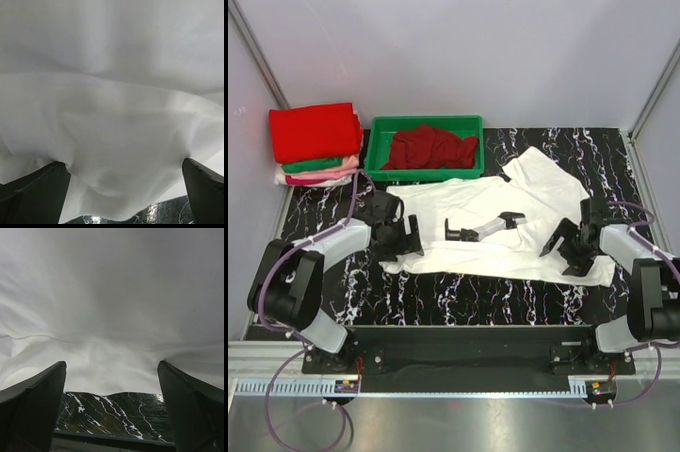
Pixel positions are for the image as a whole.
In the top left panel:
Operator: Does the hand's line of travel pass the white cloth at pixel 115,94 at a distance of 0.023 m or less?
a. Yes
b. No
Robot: b
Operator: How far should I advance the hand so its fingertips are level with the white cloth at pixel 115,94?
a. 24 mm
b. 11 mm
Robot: a
